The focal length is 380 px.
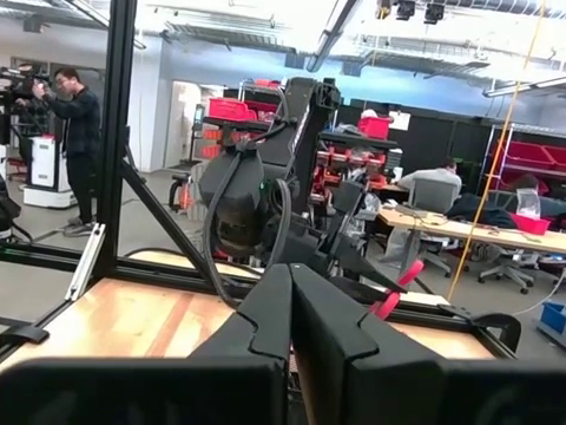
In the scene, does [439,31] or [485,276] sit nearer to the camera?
[485,276]

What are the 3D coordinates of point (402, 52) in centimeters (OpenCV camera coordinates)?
(140.9, -189.9, 466.9)

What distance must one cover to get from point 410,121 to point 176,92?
286.5cm

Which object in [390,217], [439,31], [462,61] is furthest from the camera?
[462,61]

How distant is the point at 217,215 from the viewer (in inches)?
15.40

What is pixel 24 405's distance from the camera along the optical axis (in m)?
0.03

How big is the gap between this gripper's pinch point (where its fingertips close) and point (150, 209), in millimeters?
644

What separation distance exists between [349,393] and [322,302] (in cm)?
2.2

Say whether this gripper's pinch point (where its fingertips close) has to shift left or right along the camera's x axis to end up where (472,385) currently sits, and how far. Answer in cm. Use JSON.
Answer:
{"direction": "right", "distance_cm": 1.6}

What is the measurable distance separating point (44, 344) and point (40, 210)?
12.310ft

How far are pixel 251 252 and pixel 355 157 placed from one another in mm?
1899

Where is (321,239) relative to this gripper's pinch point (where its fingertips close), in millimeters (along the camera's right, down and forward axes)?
(38, 9, 299)

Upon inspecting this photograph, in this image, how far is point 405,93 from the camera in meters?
4.86

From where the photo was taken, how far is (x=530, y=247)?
7.445 feet

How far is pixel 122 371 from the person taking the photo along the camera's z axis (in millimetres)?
34

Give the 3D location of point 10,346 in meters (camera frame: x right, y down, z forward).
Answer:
(-0.356, 0.175, 0.464)

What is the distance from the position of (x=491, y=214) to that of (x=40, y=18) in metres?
5.27

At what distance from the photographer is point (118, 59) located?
2.080 feet

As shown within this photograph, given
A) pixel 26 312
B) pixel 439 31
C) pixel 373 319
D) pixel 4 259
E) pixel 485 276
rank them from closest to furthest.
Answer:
1. pixel 373 319
2. pixel 4 259
3. pixel 26 312
4. pixel 485 276
5. pixel 439 31

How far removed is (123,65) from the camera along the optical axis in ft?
2.10

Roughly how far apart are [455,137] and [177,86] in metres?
3.32

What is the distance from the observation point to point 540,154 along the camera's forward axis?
382.6 centimetres

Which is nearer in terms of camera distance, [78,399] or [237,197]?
[78,399]

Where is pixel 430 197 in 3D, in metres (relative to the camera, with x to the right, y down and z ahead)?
(0.996, -0.100, 2.688)

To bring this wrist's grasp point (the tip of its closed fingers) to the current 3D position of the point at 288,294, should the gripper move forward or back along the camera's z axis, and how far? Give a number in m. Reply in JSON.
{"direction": "back", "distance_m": 0.027}

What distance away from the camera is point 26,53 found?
4.45 m

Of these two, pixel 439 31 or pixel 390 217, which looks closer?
pixel 390 217
